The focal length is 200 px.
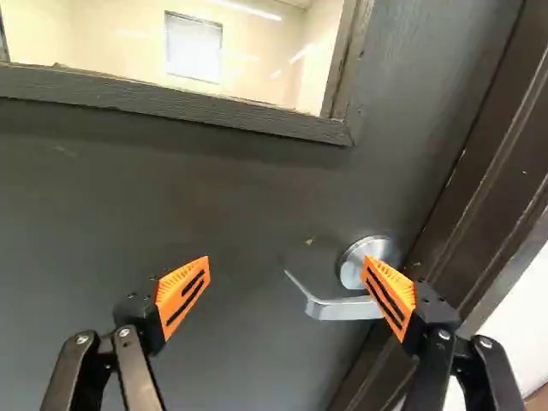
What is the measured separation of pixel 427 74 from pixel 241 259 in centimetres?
25.9

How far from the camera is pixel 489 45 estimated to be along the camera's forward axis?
18.4 centimetres

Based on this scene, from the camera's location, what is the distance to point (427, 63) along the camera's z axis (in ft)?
0.59

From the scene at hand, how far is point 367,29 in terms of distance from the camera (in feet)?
0.51

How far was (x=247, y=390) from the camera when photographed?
0.35 m

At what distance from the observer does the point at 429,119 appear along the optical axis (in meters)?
0.20

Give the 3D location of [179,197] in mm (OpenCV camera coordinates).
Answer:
(-94, -15, 188)

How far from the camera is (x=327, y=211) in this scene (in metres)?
0.23

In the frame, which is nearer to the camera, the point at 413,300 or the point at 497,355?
the point at 497,355

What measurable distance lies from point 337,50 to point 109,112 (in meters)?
0.19

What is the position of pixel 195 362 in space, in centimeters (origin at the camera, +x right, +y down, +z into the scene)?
(-12.3, 21.5, 29.1)

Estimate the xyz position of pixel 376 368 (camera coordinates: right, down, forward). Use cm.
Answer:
(16.0, 25.9, 33.6)

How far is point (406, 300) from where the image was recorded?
0.401 feet

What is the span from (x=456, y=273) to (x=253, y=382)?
0.35 metres

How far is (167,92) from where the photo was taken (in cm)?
14.5

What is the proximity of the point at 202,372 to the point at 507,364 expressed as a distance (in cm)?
35.3

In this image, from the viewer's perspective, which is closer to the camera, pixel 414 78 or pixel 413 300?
pixel 413 300

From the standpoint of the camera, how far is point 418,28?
0.17 meters

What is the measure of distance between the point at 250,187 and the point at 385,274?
136mm

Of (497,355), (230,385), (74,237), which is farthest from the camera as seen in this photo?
(230,385)

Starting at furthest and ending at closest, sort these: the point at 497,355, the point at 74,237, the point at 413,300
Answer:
the point at 74,237 → the point at 413,300 → the point at 497,355

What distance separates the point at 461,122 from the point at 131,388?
33.2cm

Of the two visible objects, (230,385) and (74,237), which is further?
(230,385)
